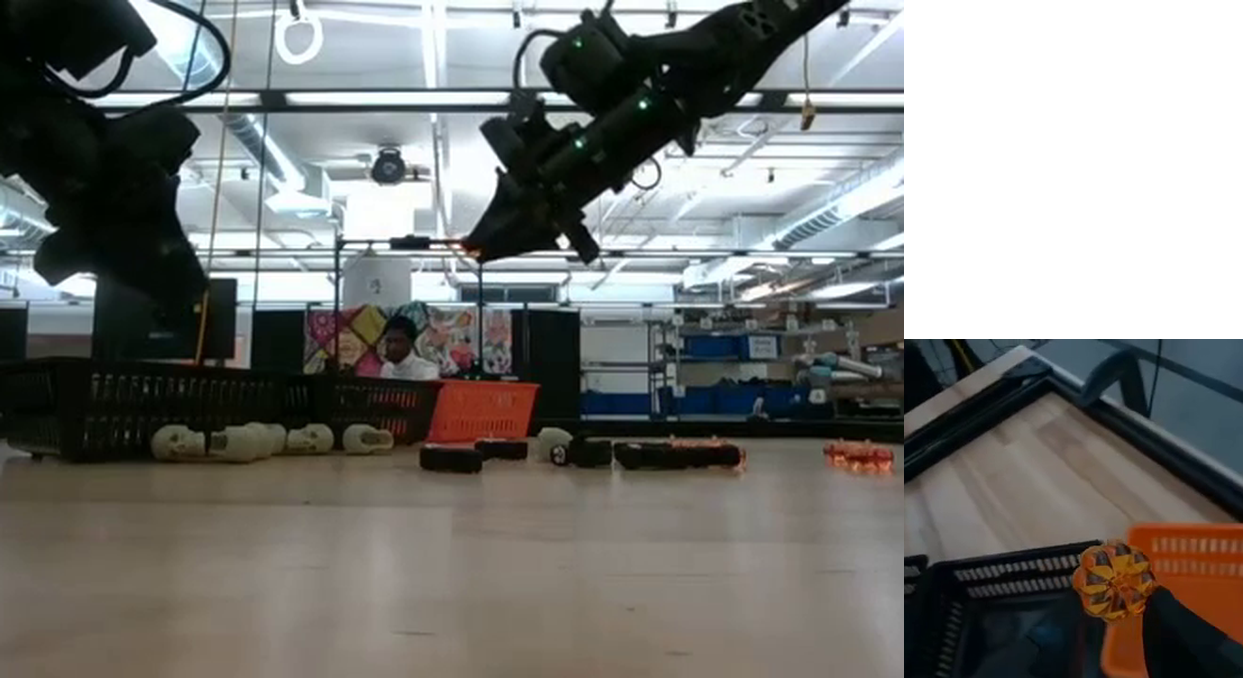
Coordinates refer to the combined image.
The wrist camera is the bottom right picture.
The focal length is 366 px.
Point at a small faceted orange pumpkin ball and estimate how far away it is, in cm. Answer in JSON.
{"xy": [1113, 583], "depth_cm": 10.4}
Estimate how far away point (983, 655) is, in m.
0.311
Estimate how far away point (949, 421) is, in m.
0.531
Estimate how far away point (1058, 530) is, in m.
0.371
